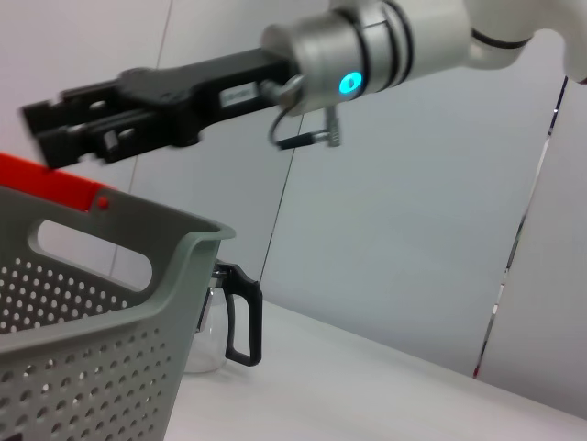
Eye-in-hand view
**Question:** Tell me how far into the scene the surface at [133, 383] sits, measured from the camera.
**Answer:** 283 millimetres

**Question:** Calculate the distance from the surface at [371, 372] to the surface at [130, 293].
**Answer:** 440 millimetres

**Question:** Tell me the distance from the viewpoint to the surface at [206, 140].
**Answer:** 727 millimetres

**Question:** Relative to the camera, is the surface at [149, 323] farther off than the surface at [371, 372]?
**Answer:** nope

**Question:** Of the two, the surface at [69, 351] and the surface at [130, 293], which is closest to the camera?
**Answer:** the surface at [69, 351]

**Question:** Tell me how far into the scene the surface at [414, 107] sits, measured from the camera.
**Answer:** 891 millimetres

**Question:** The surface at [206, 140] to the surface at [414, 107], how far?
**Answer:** 355 millimetres

